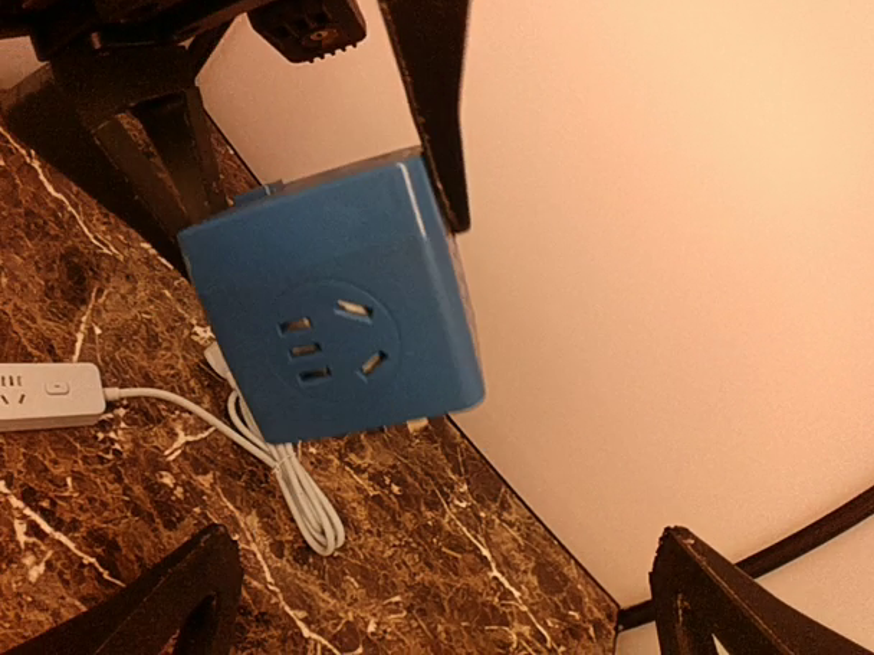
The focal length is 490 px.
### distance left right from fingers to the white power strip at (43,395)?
28.8 cm left

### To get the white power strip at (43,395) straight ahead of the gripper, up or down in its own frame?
down

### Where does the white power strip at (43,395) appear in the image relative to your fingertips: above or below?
above

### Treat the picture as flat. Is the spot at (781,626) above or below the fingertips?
below

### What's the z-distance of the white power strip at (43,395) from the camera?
roughly 26.7 cm

